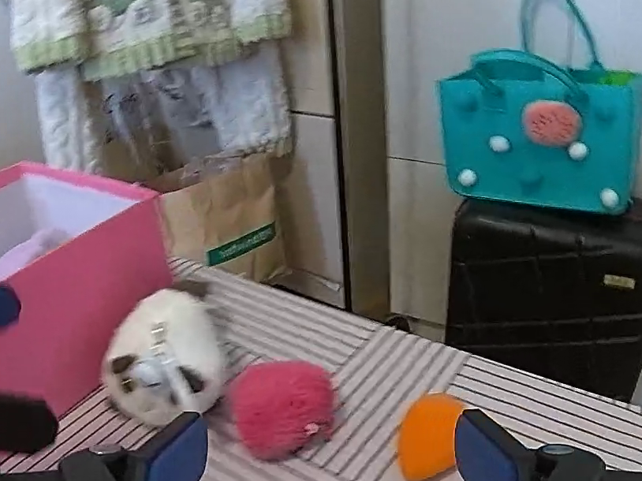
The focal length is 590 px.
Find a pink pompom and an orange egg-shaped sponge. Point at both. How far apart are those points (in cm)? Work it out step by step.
Pink pompom: pixel (280, 404), depth ≈ 31.1 cm
Orange egg-shaped sponge: pixel (424, 447), depth ≈ 28.8 cm
Gap in the image plane ≈ 7.7 cm
Depth gap = 31.1 - 28.8 = 2.3 cm
Straight-line distance = sqrt(gap in the image plane^2 + depth gap^2) = sqrt(7.7^2 + 2.3^2) = 8.0 cm
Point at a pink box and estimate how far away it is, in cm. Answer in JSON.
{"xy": [79, 290], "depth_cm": 33.7}
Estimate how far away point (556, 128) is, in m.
0.740
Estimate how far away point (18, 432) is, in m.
0.142
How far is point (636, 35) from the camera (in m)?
0.766
